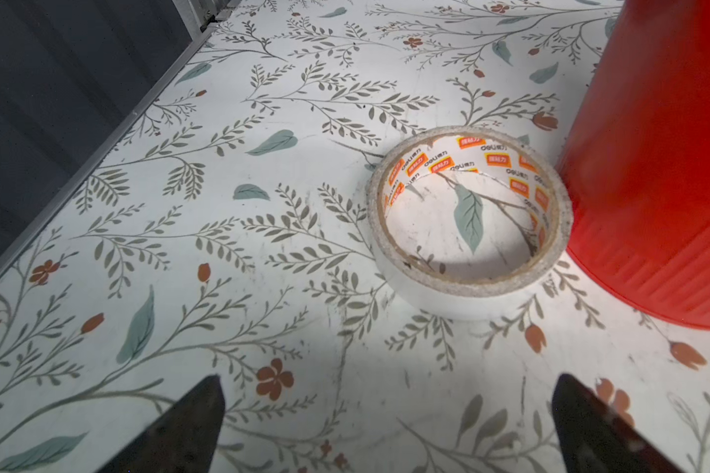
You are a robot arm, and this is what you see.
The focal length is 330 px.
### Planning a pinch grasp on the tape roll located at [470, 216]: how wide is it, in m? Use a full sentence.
In reality, the tape roll located at [470, 216] is 0.086 m wide.

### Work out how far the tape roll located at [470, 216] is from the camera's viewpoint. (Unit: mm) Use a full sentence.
Looking through the camera, the tape roll located at [470, 216] is about 174 mm away.

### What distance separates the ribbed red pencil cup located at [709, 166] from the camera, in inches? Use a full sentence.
The estimated depth of the ribbed red pencil cup located at [709, 166] from the camera is 3.7 in.

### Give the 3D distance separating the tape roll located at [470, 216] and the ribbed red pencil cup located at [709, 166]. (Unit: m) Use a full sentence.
The vector from the tape roll located at [470, 216] to the ribbed red pencil cup located at [709, 166] has a length of 0.095 m.

